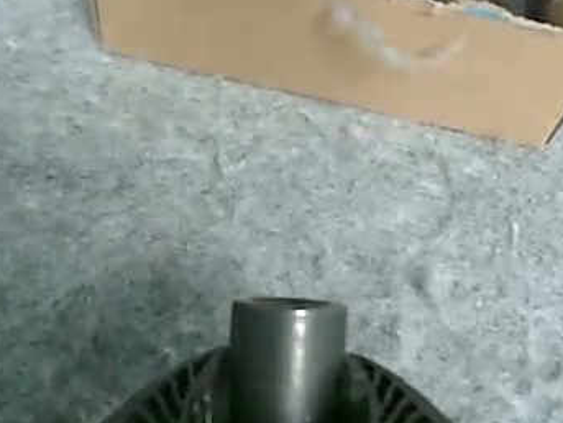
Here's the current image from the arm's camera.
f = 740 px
[INFO] point (307, 82) depth estimate: 235mm
[INFO] farther one between point (122, 302) and point (511, 159): Point (511, 159)
[INFO] the cardboard box at (322, 43) distance to camera: 219mm
[INFO] point (210, 233) depth value: 208mm
[INFO] camera-to-point (485, 277) distance: 211mm
[INFO] measured distance the cardboard box at (322, 43) to point (2, 145): 96mm
[INFO] point (230, 51) z-depth: 230mm
[INFO] camera range to point (2, 145): 217mm
